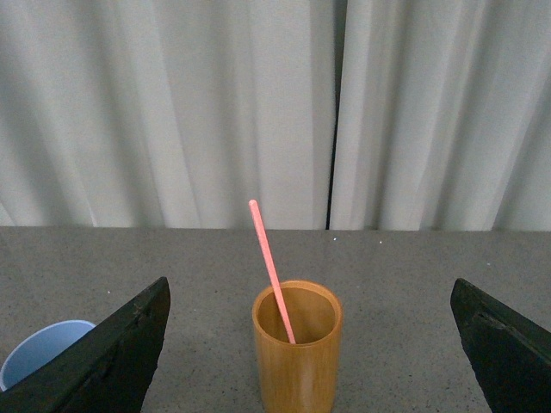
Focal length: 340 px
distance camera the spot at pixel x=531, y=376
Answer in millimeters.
72mm.
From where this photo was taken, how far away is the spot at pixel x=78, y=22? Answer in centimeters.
50.1cm.
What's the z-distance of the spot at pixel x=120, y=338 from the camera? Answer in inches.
2.9in.
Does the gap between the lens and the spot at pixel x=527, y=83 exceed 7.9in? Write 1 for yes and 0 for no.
1
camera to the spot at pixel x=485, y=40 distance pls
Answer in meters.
0.507m.
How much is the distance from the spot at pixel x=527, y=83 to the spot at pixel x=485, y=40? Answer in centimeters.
8.8cm.
